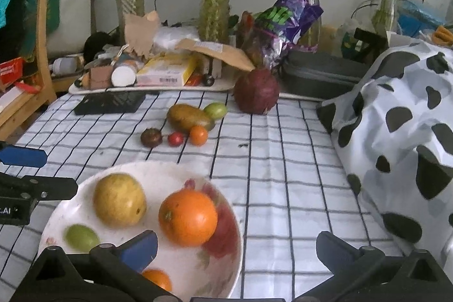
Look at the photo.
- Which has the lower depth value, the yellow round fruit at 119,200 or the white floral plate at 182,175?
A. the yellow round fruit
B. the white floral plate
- A
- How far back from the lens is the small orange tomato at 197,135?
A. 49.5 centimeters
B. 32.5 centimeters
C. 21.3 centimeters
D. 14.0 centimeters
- B
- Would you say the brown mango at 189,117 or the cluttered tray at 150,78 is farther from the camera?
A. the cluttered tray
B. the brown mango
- A
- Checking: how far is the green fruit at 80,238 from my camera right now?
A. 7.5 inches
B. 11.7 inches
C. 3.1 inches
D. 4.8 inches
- A
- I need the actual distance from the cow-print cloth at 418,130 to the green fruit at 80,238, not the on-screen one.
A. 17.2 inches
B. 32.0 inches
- A
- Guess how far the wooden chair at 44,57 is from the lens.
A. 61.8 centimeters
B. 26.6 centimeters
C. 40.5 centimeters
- A
